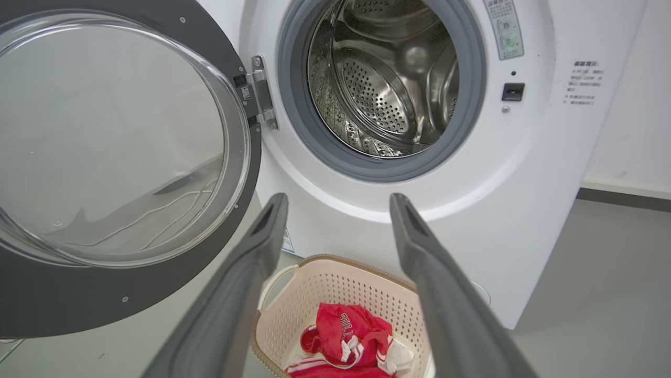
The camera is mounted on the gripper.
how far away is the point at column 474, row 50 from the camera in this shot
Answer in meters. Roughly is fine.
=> Roughly 0.32 meters
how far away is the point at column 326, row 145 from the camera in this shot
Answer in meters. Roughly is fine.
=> Roughly 0.54 meters
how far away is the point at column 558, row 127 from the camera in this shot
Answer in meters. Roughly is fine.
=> Roughly 0.30 meters
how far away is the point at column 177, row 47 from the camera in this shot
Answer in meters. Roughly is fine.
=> Roughly 0.38 meters
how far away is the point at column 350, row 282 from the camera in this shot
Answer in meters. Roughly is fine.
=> Roughly 0.57 meters
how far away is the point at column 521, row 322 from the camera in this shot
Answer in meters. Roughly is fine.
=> Roughly 0.55 meters
